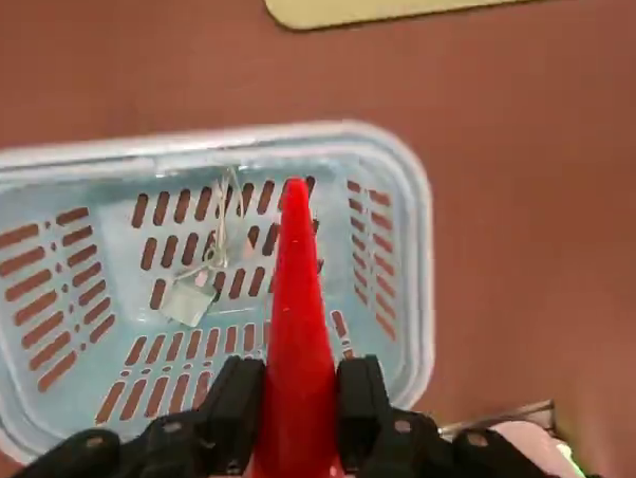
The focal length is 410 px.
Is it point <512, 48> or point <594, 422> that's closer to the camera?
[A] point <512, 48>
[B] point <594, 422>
[A]
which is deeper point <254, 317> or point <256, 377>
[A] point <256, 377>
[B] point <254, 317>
[B]
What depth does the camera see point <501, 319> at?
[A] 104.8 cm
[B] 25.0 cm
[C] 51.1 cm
[C]
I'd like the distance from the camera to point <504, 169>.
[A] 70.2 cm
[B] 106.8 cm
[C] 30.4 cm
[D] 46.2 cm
[D]
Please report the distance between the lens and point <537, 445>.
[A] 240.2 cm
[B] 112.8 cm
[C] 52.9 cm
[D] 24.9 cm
[C]
